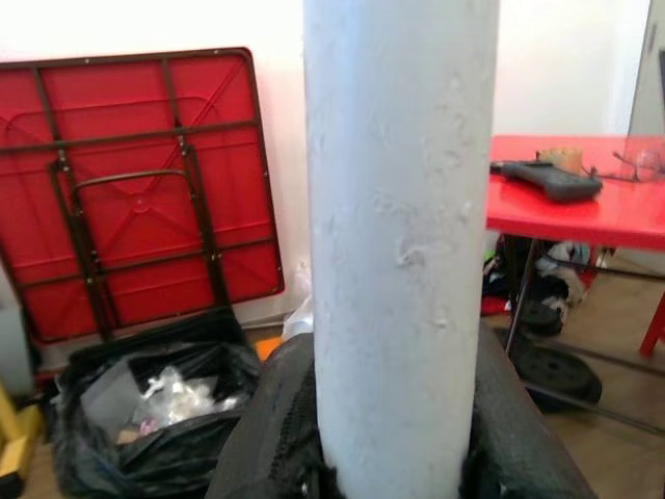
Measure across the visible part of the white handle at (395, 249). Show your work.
Physical size ≈ 2.4 cm
Edge pixels: (311, 249), (482, 249)
Apparent size = 482 − 311 = 171 px
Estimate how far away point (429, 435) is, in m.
0.06
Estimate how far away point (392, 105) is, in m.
0.05
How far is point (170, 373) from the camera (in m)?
1.10
